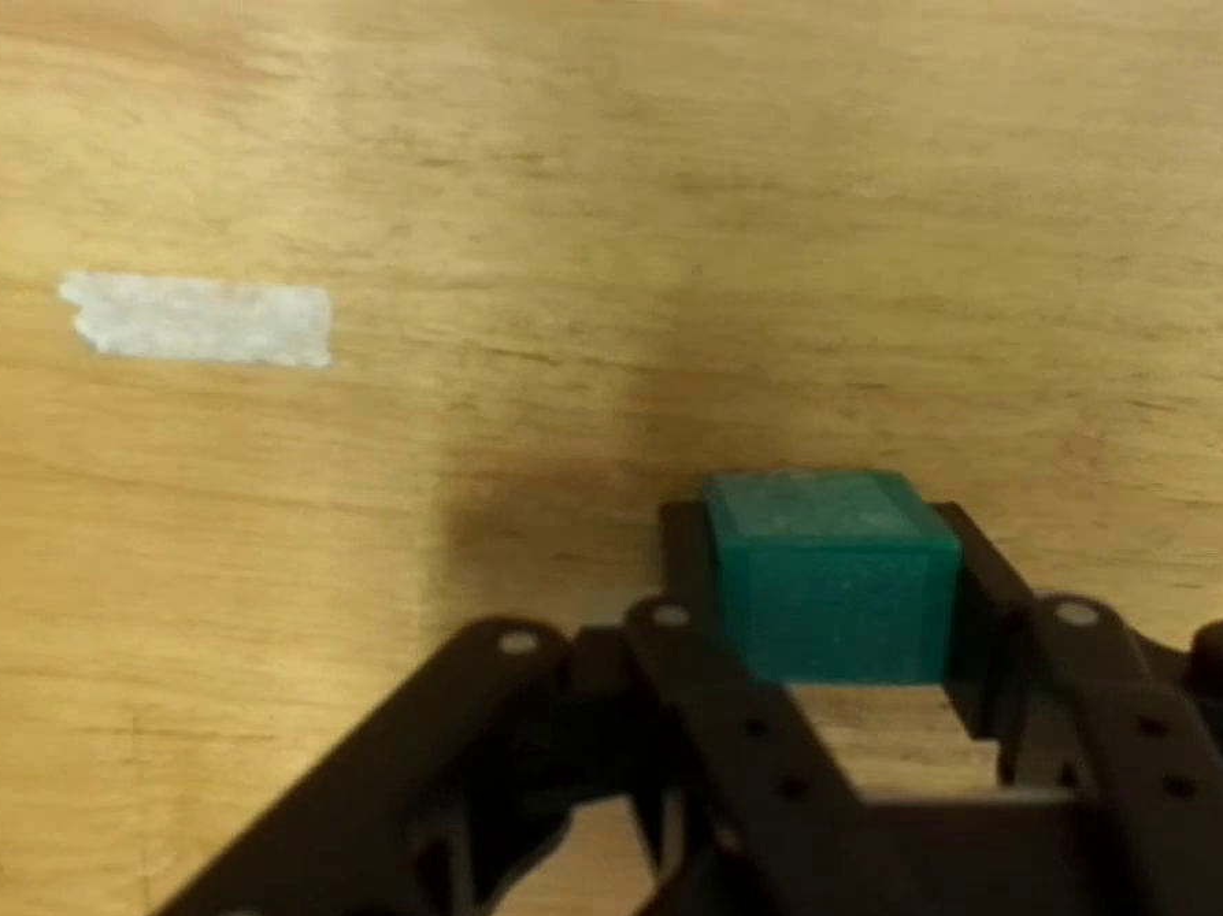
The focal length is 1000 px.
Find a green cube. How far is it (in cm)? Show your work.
Position in the image: (836, 604)
Edges: (714, 577), (957, 577)
Size in the image = 957 − 714 = 243 px
Physical size ≈ 3.5 cm
Distance from the camera = focal length × physical size / size in the image = 1000 × 3.5 / 243 = 14.4 cm
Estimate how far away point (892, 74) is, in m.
0.153
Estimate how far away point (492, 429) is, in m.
0.170
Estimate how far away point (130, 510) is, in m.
0.173
